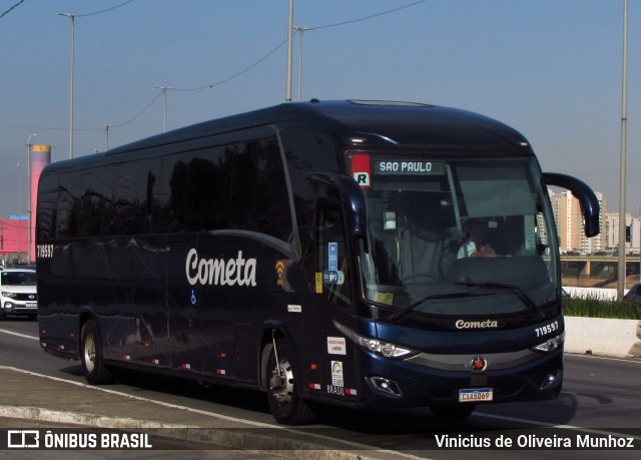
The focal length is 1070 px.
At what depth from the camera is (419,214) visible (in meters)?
10.4

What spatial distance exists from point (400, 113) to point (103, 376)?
7.98m

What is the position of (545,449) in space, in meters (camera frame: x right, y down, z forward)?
(2.16, 2.10, 10.21)

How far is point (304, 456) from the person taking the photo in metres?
9.31

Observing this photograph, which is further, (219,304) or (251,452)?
(219,304)

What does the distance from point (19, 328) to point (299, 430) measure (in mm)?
23774

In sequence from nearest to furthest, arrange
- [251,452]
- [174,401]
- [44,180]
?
[251,452], [174,401], [44,180]

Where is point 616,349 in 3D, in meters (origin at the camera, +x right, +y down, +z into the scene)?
(6.33, 2.55, 22.78)

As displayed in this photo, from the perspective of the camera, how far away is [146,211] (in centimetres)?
1530

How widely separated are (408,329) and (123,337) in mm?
7191

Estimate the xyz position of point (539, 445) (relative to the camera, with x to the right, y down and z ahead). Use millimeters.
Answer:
(2144, 2110, 10438)

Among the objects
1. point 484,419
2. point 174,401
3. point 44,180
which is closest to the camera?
point 484,419

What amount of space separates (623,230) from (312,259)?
23.5 m

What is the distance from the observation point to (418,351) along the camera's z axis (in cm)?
1000

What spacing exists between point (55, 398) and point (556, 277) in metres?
6.74

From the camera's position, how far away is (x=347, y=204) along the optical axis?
10.1m

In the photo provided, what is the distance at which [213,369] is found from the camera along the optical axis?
13.2 meters

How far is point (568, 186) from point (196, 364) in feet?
17.5

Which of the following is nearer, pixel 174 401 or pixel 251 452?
pixel 251 452

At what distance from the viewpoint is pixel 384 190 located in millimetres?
10406

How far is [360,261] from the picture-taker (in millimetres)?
10211

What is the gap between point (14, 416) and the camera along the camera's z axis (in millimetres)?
12594

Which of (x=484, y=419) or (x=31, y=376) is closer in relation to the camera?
(x=484, y=419)
